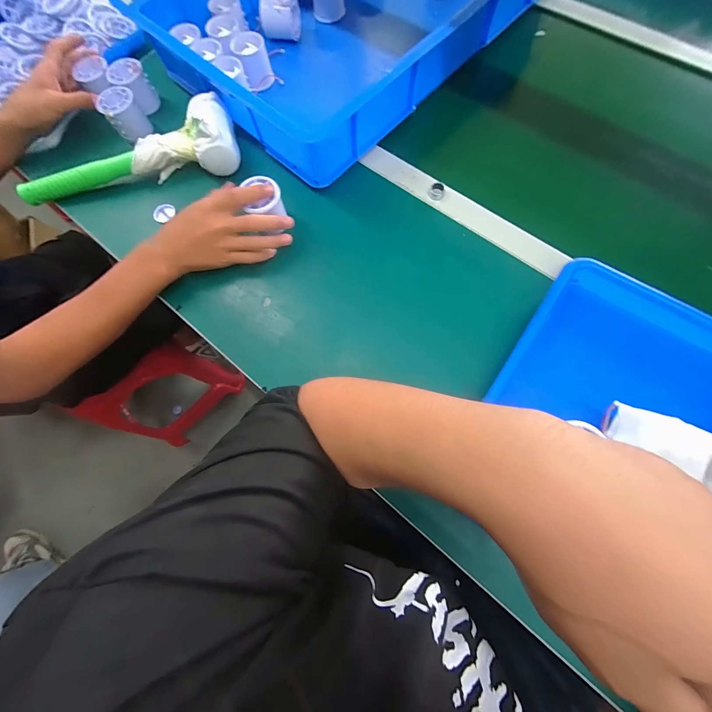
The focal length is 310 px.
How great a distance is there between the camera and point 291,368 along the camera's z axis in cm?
39.9

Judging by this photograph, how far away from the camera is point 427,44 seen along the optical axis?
40.9 cm

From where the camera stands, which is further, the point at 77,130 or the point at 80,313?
the point at 77,130

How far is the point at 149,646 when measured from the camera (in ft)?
0.380

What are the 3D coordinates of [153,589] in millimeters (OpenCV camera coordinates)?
(-84, 96, 128)

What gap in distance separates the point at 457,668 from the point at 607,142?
26.45 inches

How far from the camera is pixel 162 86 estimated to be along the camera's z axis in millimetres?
526

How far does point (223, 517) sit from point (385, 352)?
282 millimetres

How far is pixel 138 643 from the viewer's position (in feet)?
0.377

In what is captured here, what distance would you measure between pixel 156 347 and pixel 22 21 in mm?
635

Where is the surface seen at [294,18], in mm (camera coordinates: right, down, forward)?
(-101, -552, 509)

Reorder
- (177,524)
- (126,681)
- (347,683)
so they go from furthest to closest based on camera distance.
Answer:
(347,683)
(177,524)
(126,681)

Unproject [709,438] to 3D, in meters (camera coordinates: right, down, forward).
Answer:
(0.301, 0.070, 0.265)

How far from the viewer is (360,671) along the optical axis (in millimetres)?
188

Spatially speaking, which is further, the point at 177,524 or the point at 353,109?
the point at 353,109

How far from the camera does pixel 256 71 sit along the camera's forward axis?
0.488 m

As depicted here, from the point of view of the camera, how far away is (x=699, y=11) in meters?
0.535

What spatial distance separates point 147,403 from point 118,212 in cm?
97.8

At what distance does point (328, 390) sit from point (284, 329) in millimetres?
185

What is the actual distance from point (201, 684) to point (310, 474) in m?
0.108

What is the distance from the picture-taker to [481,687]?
11.20 inches

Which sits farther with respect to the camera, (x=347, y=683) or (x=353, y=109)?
(x=353, y=109)

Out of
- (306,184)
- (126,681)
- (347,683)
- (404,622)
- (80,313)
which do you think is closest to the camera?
(126,681)
